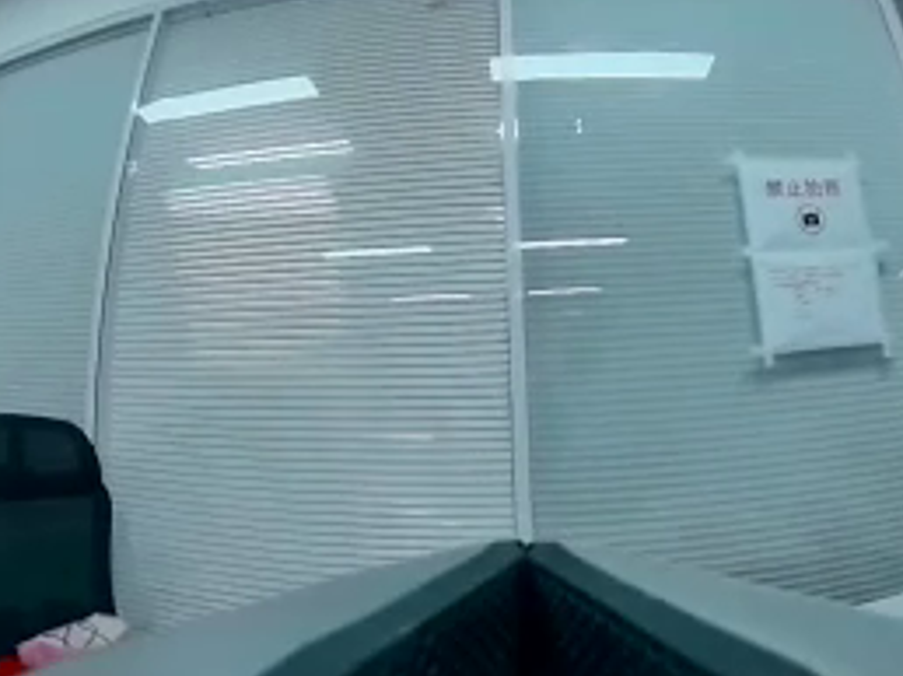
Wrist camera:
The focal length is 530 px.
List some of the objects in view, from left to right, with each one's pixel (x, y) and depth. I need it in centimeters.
1. white paper sign: [789, 204], 112.2 cm
2. white paper sign: [806, 299], 107.7 cm

